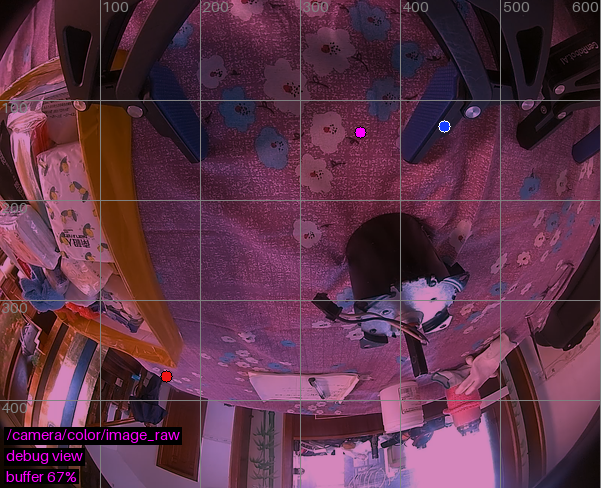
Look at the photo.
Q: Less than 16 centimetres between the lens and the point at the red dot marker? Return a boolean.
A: False
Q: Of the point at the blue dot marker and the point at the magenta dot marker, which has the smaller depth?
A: The point at the blue dot marker
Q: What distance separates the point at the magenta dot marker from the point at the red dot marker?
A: 60.3 centimetres
